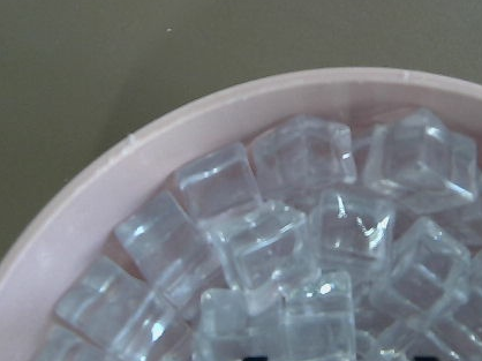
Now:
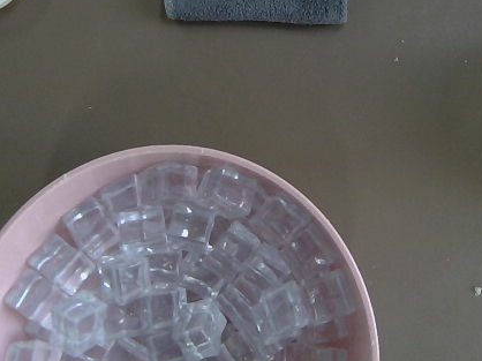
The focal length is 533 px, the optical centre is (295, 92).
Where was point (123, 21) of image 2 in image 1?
out of view
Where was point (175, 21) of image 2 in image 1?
out of view
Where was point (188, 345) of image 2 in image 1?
out of view
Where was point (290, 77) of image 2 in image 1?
out of view
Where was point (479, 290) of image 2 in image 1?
out of view
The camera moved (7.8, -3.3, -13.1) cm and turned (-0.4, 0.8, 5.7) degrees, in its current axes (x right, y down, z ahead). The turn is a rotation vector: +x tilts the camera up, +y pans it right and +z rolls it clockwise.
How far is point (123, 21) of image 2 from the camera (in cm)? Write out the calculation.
In image 1: out of view, so can't triangulate
Depth ≈ 36.8 cm
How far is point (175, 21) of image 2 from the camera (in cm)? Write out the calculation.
In image 1: out of view, so can't triangulate
Depth ≈ 36.8 cm
